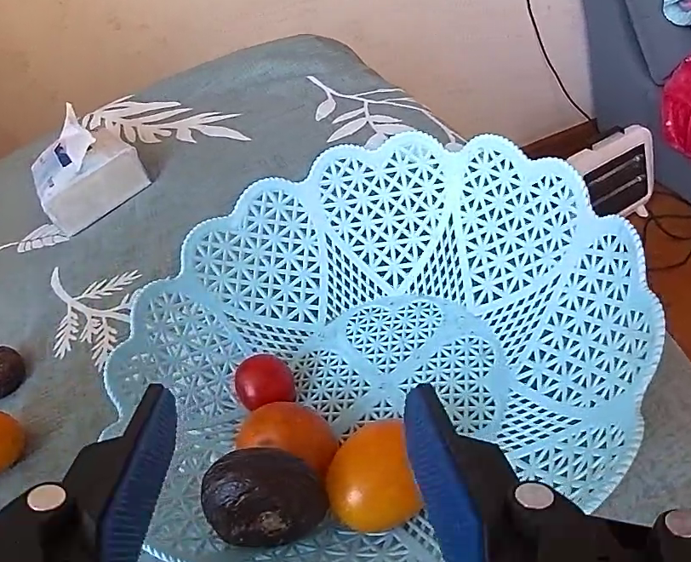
**Question:** Find the depth of the spot at (401, 110). Round it.
**Answer:** 16 inches.

**Question:** Of the spot at (684, 278) and the spot at (53, 386), which has the smaller depth?
**Answer:** The spot at (53, 386).

**Question:** What's the z-distance of the spot at (437, 106) from the camera? Round it.
**Answer:** 53 inches.

**Question:** What's the distance to the spot at (102, 48) from the camera position? Round it.
**Answer:** 40 inches.

